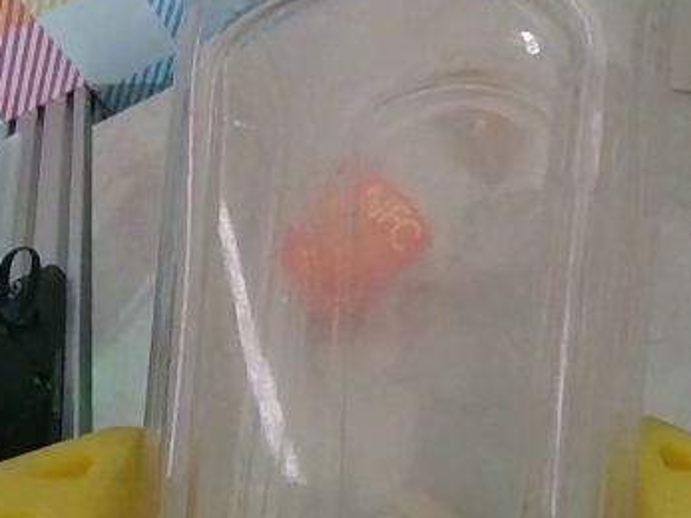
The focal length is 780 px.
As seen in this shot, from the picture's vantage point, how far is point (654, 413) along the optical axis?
13.23 inches

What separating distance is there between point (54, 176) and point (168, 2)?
0.570 feet

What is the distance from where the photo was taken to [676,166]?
0.402 m

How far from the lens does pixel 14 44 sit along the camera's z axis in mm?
645

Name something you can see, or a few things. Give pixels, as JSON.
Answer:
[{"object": "clear plastic bottle", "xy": [411, 250]}]

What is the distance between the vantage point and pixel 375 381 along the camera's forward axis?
2.96 inches

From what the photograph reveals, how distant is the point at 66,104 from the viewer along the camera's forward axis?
67.7 centimetres

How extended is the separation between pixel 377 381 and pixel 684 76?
0.401m

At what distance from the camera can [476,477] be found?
0.240ft

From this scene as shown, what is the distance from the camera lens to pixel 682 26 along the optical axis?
38.4 centimetres

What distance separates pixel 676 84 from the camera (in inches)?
16.68

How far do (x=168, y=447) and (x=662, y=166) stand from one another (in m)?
0.377

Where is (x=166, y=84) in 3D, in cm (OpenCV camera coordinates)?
(-16.4, -16.0, 70.6)

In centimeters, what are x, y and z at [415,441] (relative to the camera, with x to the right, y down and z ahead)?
(0.6, 1.7, 7.4)
